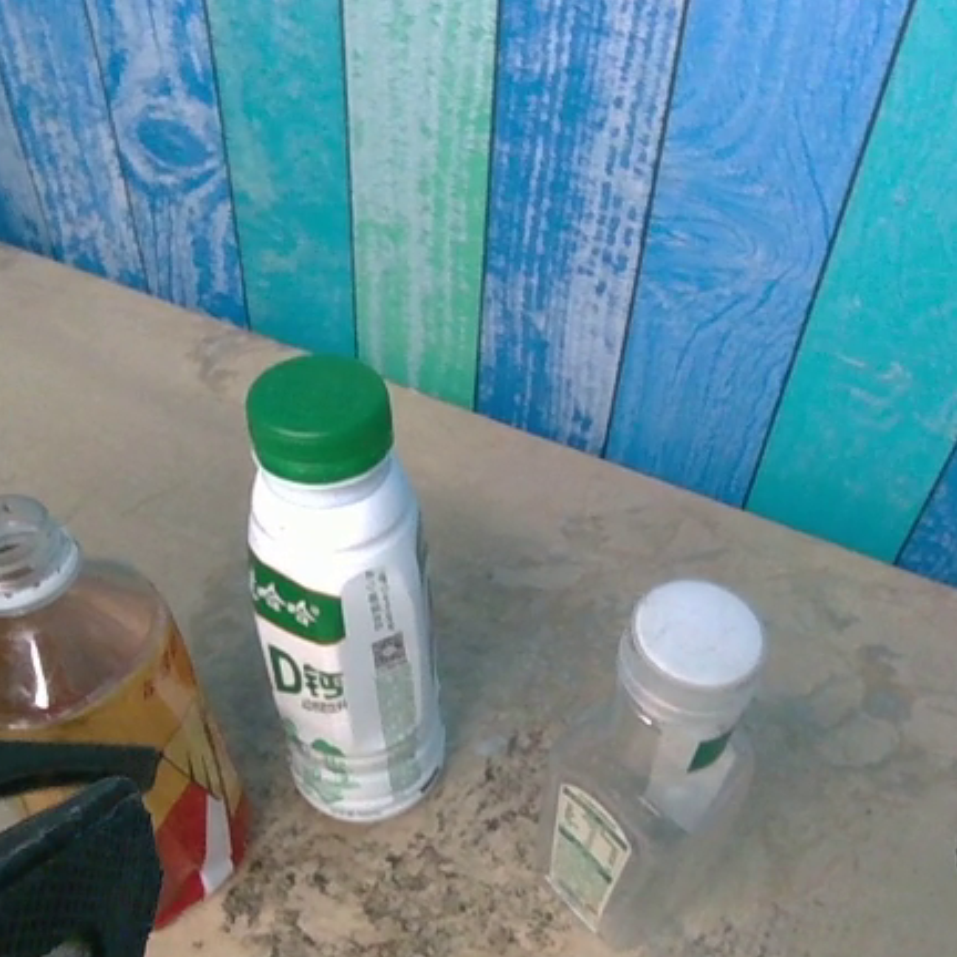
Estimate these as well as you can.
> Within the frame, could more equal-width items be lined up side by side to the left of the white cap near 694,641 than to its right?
yes
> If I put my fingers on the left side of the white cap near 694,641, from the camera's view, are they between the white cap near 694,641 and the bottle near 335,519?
yes
